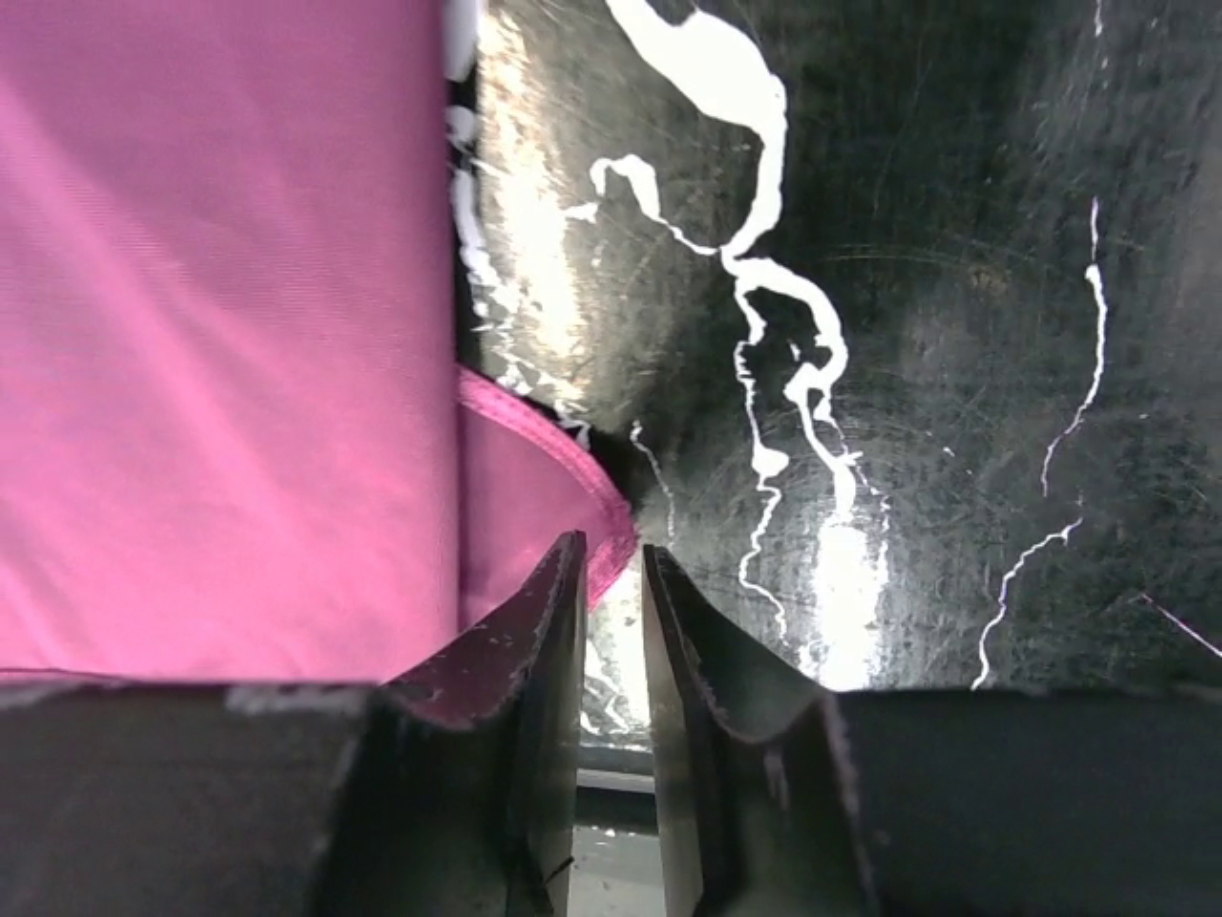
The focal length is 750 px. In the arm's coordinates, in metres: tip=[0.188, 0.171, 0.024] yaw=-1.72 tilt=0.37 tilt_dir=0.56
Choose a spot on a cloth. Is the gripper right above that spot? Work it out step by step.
Cloth: at (260, 482)
Going straight down, the gripper lands at: (627, 518)
Offset right in the picture: about -0.093 m
Offset up in the picture: about -0.005 m, ignoring height (the point only appears above the landing spot because of the viewpoint)
Picture right, in the arm's axes = (cos(yaw), sin(yaw)) = (cos(-1.72), sin(-1.72)) = (-0.149, -0.989)
Picture up, in the arm's axes = (-sin(yaw), cos(yaw)) = (0.989, -0.149)
Move = offset right * picture right + offset up * picture up = -0.093 * (-0.149, -0.989) + (-0.005) * (0.989, -0.149) = (0.009, 0.093) m
Goal = tip + move = (0.188, 0.171) + (0.009, 0.093) = (0.197, 0.264) m
Distance to move = sqrt(0.009^2 + 0.093^2) = 0.093 m
Lined up (within 0.02 m)? 0.093 >= 0.02, so no
